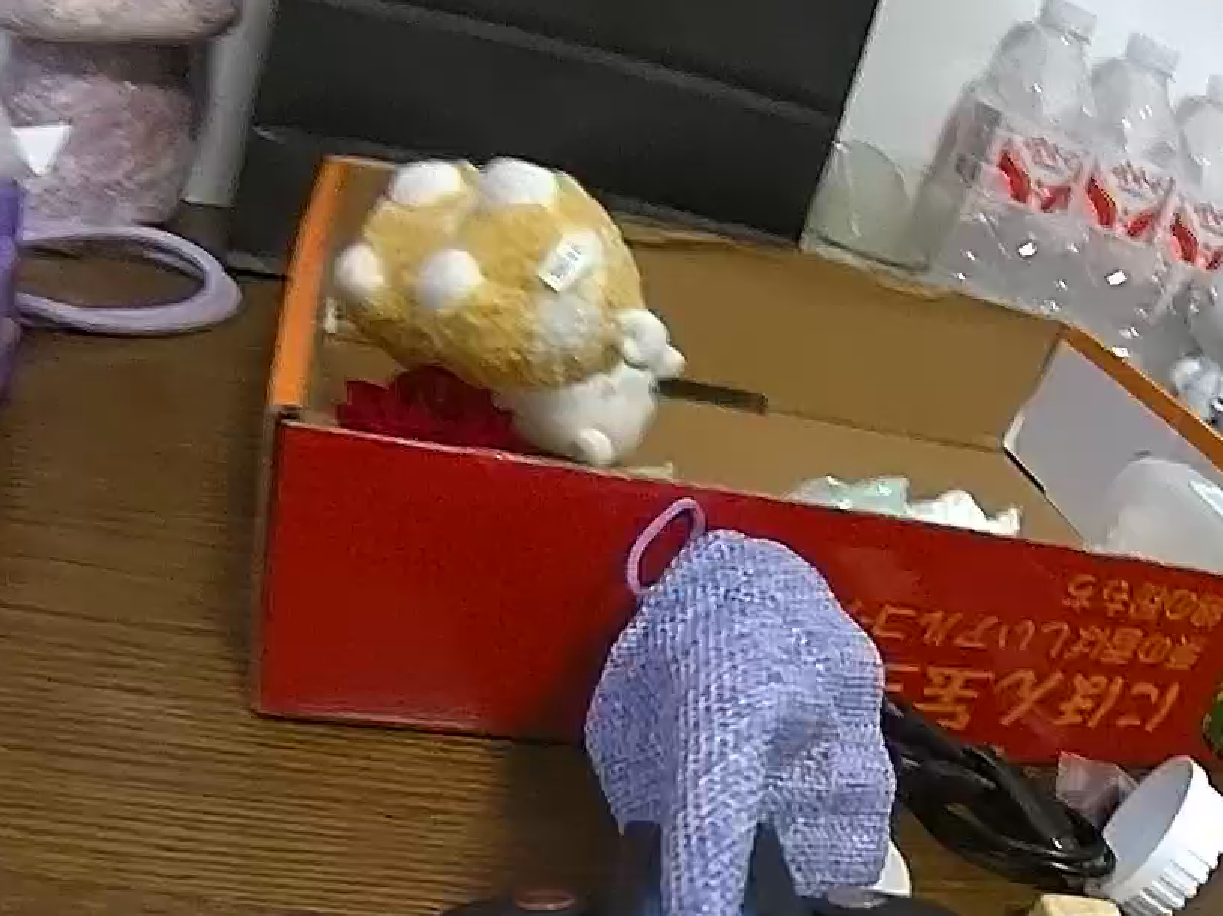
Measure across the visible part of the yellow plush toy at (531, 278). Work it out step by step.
Real size: about 5.6 cm
Opposite edges: (468, 381), (586, 192)
Size in pixels = sqrt((586 - 468)^2 + (381 - 192)^2) = 223 px
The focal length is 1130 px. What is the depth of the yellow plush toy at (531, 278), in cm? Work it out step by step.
Distance = focal length * real size / size in pixels = 1130 * 5.6 / 223 = 28.4 cm
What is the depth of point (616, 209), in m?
0.476
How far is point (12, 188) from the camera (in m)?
0.267
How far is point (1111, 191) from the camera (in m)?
0.577
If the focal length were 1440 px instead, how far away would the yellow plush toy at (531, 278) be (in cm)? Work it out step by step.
Distance = focal length * real size / size in pixels = 1440 * 5.6 / 223 = 36.2 cm
